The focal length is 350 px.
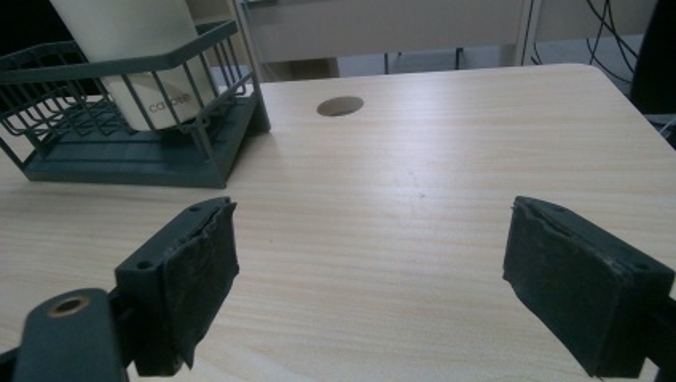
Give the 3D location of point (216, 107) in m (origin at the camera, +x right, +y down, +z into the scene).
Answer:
(-0.103, -0.071, 0.295)

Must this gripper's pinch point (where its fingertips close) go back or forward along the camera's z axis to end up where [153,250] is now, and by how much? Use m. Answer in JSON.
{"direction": "back", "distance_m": 0.044}

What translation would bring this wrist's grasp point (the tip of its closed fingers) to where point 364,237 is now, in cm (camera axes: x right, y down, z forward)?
(0.7, 2.2, 9.8)

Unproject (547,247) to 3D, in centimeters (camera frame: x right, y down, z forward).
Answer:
(4.8, 1.3, 7.8)

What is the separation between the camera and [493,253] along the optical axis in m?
0.186

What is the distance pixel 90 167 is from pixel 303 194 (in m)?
0.206

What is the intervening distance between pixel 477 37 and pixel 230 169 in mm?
1422

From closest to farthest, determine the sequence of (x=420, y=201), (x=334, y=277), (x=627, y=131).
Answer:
1. (x=334, y=277)
2. (x=420, y=201)
3. (x=627, y=131)

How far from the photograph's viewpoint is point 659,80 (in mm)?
1066

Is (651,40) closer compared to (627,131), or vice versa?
(627,131)

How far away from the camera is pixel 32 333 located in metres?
0.053

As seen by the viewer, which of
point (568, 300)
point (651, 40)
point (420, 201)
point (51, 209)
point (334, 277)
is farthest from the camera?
point (651, 40)

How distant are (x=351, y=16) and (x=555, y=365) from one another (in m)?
1.536

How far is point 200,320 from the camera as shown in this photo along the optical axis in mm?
77

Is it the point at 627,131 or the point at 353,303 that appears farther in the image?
the point at 627,131

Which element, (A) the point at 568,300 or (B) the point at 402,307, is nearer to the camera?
(A) the point at 568,300

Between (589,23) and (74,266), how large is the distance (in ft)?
5.385

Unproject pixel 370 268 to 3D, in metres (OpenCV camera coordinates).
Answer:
(0.018, 0.043, 0.191)

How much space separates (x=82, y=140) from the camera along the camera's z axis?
1.091ft

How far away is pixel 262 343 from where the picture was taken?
16.4cm

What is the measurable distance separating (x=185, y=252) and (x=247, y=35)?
1.724m

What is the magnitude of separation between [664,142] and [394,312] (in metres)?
0.232

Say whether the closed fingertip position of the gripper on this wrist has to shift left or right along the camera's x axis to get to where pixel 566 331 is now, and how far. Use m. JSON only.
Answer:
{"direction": "right", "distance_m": 0.041}

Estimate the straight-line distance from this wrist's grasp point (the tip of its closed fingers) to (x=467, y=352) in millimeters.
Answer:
85

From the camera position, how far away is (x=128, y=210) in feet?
0.888

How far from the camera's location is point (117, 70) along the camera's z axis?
0.232 m

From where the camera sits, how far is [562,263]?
0.074 meters
